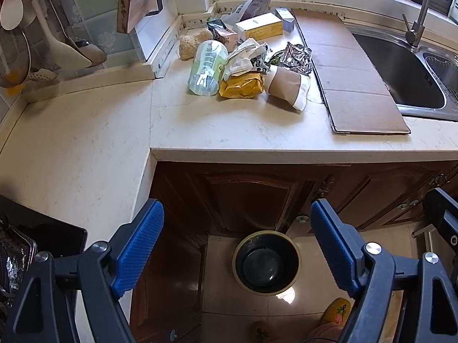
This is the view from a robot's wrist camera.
- Does moving the round black bin at (267, 263) to where the brown paper cup is mean moving it farther from the camera or closer to the camera?
= closer
- Which direction, right or left, gets the brown paper cup over to the green plastic bottle?
= left
- Which is it in the photo: is the flat cardboard strip to the left or to the right of the yellow box at (260, 29)?
= right
- If the green plastic bottle at (208, 68) marks the destination, how far should the round black bin at (267, 263) travel left/right, up/down and forward/back as the camera sees it? In cm, please. Use signs: + is left and down and forward.
= (19.0, -65.5, -49.8)
- Which way must the yellow packet move to reach the flat cardboard strip, left or right?
= right
- Up or down: where is the yellow packet in the image relative to the round black bin at (267, 263)?
= up
- Imagine the robot picked up the round black bin at (267, 263) and placed it at the yellow packet. Would it have moved the object closer to the camera or farther from the camera?
= closer
